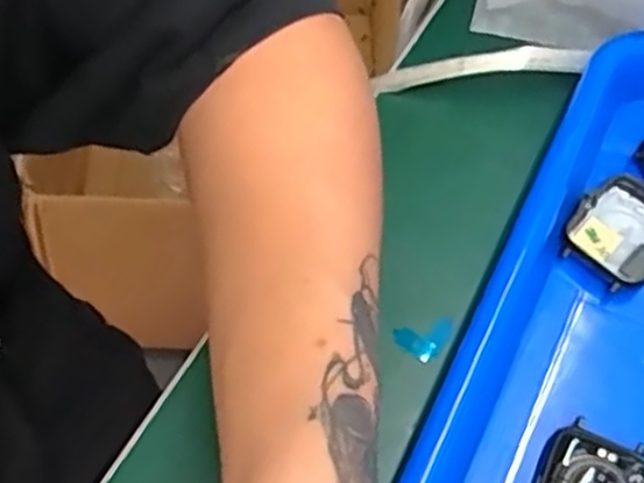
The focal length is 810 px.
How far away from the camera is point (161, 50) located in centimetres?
29.5

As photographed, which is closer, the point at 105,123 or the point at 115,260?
the point at 105,123

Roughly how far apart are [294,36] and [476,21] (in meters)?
0.120

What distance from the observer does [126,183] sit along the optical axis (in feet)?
3.155

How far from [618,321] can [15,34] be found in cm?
24.8

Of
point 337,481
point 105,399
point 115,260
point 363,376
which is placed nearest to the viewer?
point 337,481

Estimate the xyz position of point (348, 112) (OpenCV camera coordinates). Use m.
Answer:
(0.009, -0.045, 0.285)

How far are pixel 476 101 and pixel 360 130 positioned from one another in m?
0.093

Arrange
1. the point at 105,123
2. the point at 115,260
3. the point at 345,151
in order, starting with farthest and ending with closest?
the point at 115,260
the point at 105,123
the point at 345,151

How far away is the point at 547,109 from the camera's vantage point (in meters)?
0.353

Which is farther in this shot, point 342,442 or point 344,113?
point 344,113

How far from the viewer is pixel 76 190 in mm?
958

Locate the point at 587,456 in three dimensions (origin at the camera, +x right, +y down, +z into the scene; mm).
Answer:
(91, 74, 278)

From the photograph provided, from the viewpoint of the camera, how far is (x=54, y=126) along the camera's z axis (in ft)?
1.191

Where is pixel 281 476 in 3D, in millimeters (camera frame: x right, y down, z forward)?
(-10, 56, 195)

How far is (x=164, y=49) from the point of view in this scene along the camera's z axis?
0.294m

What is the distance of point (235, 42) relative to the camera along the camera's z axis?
29.4cm

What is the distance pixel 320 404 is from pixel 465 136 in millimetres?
185

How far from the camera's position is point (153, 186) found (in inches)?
38.07

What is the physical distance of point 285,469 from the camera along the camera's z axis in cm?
19.6

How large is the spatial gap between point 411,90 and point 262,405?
0.627 ft

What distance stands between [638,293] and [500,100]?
4.02 inches

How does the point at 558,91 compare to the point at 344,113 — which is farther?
the point at 558,91
